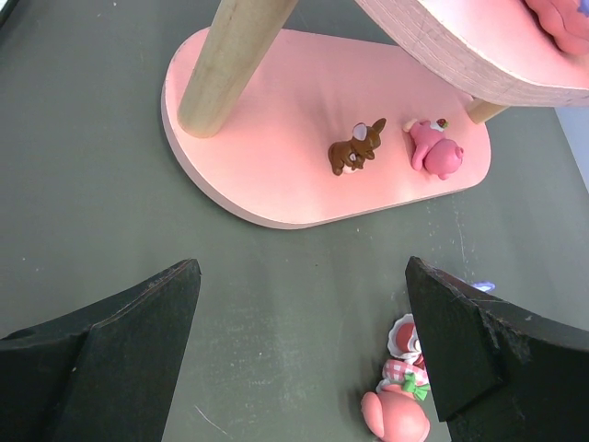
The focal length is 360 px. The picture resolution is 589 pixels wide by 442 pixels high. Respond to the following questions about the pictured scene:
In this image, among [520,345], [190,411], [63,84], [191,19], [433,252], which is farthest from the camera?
[433,252]

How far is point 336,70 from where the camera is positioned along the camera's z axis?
33.8 centimetres

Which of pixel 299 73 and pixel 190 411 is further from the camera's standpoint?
pixel 299 73

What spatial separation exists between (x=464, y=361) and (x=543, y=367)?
0.110ft

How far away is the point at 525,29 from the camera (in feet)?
0.48

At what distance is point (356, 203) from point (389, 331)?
11.4cm

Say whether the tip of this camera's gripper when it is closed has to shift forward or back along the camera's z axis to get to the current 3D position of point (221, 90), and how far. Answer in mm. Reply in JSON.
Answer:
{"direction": "forward", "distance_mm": 50}

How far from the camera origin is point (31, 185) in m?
0.21

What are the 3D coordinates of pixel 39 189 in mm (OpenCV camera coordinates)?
(-153, -19, 210)

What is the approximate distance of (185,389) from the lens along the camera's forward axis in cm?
21.7

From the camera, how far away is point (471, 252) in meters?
0.41

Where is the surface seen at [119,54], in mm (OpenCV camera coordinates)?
(-132, -123, 262)

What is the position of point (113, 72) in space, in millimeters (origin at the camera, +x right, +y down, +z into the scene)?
(-133, -107, 255)

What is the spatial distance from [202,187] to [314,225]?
91mm

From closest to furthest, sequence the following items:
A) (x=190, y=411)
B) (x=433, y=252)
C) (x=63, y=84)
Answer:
(x=190, y=411) < (x=63, y=84) < (x=433, y=252)

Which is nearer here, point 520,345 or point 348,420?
point 520,345

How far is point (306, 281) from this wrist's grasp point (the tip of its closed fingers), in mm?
138

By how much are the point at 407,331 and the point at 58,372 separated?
10.57 inches

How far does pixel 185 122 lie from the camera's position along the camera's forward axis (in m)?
0.23

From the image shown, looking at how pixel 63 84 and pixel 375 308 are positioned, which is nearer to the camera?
pixel 63 84

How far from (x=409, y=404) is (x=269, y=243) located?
15.5 cm

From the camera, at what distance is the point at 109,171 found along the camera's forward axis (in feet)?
0.77

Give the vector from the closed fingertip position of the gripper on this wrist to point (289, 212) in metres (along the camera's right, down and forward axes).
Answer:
(-0.008, -0.026, 0.113)

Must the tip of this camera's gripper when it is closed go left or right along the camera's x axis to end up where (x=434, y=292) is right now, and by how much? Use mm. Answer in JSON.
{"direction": "right", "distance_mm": 43}

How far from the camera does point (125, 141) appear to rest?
245mm

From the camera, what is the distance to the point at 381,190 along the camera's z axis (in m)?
0.32

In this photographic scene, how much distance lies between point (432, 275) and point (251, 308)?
0.16m
